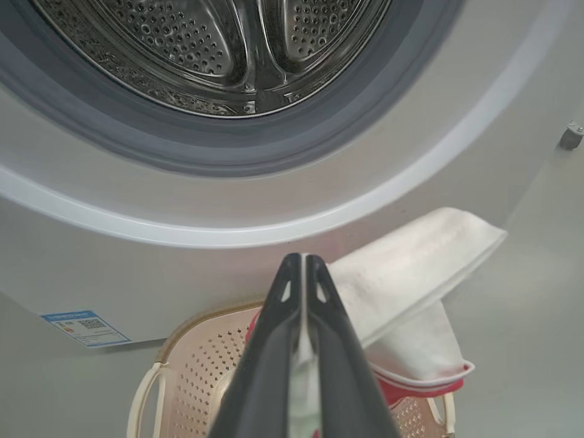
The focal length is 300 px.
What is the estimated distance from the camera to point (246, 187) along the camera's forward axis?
27.9cm

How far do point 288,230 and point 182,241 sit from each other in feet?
0.341

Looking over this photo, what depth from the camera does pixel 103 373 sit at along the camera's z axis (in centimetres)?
43.6

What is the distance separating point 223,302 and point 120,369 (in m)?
0.218

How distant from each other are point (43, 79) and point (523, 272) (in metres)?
0.698

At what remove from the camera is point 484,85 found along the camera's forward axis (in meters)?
0.228

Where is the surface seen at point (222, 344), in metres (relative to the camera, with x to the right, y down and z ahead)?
(-0.085, 0.156, 0.364)

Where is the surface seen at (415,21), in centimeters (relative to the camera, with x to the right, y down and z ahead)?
(8.2, -13.1, 19.5)

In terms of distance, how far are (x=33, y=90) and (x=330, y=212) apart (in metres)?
0.246

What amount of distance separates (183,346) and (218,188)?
0.184 meters

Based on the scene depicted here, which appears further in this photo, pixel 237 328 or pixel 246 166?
pixel 237 328

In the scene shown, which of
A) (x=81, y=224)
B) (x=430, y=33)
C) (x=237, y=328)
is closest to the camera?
(x=430, y=33)

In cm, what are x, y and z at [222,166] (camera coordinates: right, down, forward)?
(-5.7, -4.3, 25.6)

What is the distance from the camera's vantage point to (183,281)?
33.6cm

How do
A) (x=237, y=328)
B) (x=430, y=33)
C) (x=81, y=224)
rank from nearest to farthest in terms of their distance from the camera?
(x=430, y=33) → (x=81, y=224) → (x=237, y=328)

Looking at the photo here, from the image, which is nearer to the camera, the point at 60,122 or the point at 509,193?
the point at 60,122

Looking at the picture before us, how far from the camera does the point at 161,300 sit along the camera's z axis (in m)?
0.360

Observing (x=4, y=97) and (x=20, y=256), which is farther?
(x=20, y=256)

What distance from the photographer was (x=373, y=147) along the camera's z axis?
0.261 metres

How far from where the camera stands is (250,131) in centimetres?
26.1

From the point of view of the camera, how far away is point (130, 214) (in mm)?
284

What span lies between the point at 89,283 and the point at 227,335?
16.1 centimetres

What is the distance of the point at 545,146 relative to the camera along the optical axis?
0.258 meters
